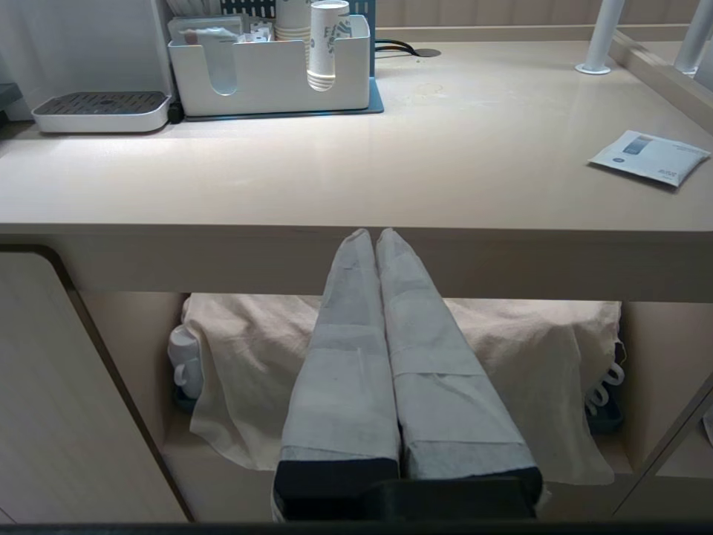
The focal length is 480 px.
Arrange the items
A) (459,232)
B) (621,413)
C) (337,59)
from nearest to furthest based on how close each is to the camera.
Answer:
(459,232) → (337,59) → (621,413)

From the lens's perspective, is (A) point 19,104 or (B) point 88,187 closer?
(B) point 88,187

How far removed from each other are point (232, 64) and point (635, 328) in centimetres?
74.6

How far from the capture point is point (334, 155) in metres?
0.610

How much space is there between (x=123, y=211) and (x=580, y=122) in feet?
1.992

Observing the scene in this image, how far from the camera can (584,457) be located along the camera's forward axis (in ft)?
2.620

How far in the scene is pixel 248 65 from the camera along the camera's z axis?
66.7cm

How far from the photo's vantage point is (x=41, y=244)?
0.519m

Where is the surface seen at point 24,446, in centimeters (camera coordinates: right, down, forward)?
(-57.0, 30.8, 78.9)

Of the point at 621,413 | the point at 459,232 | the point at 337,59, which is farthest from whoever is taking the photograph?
the point at 621,413

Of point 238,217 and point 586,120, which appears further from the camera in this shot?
point 586,120

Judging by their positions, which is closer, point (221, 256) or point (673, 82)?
point (221, 256)

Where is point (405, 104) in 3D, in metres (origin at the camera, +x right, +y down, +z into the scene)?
(0.074, -0.250, 0.745)

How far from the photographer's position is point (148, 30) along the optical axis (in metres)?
0.663

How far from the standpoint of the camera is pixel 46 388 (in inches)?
26.67

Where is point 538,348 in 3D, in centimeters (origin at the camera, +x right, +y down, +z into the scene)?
(28.3, 12.6, 76.6)

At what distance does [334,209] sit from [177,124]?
33.1 centimetres

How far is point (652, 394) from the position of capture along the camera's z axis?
76.0 cm

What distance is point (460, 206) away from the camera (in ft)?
1.693

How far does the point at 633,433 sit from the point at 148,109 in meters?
0.912

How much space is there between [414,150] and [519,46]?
0.518 metres

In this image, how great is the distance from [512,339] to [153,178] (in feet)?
1.893

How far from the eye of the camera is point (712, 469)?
2.683 ft
